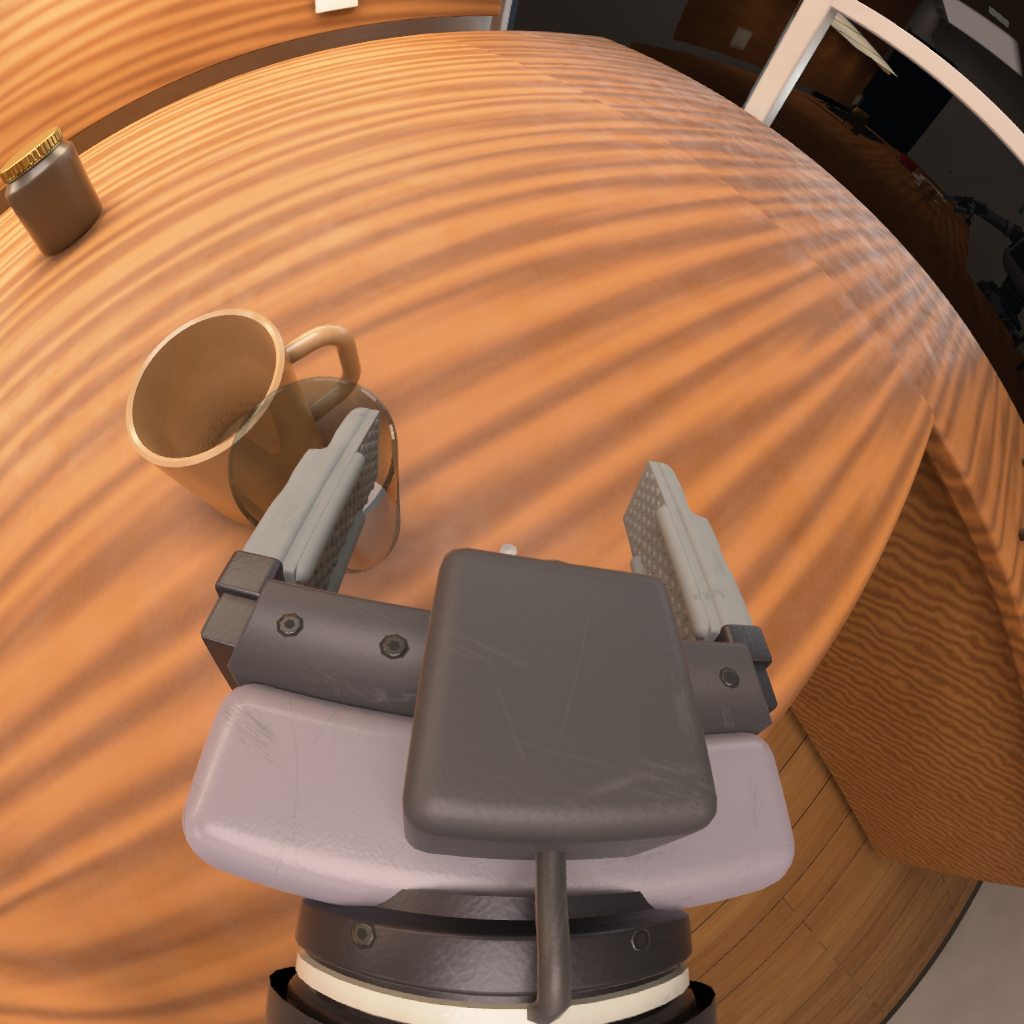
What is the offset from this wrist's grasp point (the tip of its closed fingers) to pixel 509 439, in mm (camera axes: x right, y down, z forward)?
(-1, -30, 123)

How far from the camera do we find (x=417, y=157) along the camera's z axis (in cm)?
37.5

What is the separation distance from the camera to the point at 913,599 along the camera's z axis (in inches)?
23.52

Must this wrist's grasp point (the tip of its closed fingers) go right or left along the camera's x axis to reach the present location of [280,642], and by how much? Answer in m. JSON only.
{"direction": "left", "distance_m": 0.036}

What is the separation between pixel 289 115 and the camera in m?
0.394

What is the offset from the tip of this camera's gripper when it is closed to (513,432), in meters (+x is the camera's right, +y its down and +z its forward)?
(0.002, -0.035, 0.125)

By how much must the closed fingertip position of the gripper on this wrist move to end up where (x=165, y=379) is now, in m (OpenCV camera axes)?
(-0.178, -0.052, 0.017)

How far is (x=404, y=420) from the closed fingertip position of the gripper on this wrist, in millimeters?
140

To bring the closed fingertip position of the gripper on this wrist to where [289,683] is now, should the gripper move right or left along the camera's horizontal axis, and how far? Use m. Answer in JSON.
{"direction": "left", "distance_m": 0.032}

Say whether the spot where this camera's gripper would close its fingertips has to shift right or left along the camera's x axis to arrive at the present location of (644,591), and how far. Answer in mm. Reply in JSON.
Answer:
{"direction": "right", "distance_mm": 18}

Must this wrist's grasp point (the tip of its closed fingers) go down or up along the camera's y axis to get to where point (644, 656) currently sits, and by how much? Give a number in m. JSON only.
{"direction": "down", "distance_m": 0.033}

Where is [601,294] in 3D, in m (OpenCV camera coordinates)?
(0.075, -0.182, 0.337)

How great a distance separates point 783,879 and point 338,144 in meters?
2.152

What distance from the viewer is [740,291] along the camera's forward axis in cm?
37.9

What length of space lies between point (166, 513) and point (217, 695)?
0.120 meters

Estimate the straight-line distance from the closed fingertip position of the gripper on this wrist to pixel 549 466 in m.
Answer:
0.124

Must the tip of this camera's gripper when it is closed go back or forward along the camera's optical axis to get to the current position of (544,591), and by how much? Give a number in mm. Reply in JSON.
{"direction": "back", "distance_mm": 104}

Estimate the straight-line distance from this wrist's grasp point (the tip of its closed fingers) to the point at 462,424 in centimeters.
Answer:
13.1

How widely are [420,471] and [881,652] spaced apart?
3.433ft

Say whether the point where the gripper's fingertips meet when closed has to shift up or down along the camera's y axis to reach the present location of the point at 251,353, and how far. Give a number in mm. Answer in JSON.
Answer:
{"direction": "up", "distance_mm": 70}
